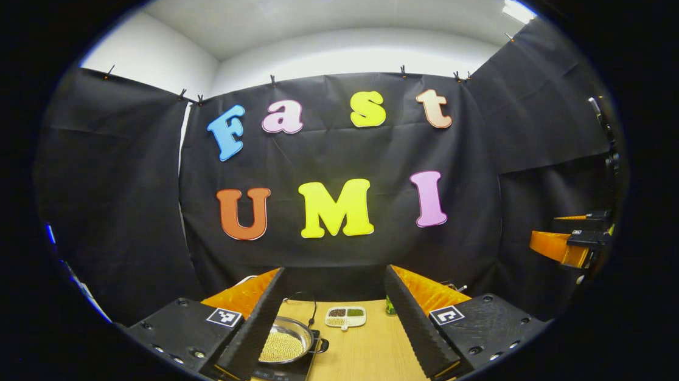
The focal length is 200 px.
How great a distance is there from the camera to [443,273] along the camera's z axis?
0.78 m

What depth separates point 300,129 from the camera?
3.046 feet

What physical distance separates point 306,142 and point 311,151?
0.06 meters

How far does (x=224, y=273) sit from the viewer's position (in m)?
0.83

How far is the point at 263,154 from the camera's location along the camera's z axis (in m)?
0.92

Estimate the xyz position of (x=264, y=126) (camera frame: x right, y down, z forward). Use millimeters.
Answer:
(-400, -384, 930)

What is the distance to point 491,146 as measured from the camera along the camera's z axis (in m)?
0.79

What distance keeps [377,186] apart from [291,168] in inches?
16.37

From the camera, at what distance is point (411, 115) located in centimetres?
90.7

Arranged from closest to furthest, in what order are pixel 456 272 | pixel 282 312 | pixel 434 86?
pixel 282 312, pixel 456 272, pixel 434 86

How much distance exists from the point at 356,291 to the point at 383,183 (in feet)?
1.99

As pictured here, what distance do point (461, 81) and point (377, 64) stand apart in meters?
0.58

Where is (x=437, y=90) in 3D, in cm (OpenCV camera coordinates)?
(58.7, -67.2, 91.1)

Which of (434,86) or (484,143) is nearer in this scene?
(484,143)

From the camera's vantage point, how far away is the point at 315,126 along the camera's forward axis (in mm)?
927

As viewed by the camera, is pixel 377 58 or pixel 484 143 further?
pixel 377 58

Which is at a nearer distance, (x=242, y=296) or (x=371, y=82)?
(x=242, y=296)

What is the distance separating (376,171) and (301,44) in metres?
1.37

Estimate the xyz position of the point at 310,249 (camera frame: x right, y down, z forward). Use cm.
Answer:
(-13.3, 31.0, 85.6)

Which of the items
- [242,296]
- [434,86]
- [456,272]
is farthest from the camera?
[434,86]

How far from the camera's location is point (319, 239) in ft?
2.83

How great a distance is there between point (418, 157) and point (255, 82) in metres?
1.14

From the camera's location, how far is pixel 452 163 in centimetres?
83.7
